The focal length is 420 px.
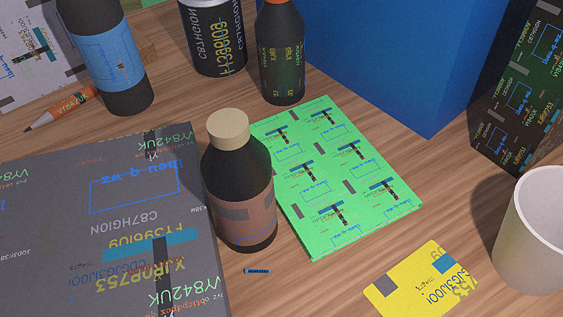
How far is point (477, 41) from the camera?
0.395 m

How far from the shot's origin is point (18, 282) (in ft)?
1.071

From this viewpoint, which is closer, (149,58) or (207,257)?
(207,257)

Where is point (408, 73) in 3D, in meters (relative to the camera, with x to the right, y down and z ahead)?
(0.132, -0.088, 0.435)

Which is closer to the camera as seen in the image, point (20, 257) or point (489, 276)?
point (20, 257)

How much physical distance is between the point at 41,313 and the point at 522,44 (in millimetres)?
437

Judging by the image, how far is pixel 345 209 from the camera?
404 millimetres

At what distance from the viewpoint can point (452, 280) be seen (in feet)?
1.191

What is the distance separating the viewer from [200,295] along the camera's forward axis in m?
0.313

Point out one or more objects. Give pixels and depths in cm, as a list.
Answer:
- book [330, 177]: 42.9 cm
- bottle [239, 182]: 31.0 cm
- marker [66, 106]: 51.4 cm
- card [421, 285]: 36.2 cm

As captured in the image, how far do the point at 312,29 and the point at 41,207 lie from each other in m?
0.355

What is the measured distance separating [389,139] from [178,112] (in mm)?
254

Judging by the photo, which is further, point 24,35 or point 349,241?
point 24,35

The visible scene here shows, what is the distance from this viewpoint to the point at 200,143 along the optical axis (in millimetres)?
481

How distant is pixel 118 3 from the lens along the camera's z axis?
433mm

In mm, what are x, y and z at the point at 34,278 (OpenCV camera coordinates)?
(-193, 94, 328)

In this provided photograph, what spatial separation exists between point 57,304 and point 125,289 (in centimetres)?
5.1

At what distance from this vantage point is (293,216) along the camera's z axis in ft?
1.319
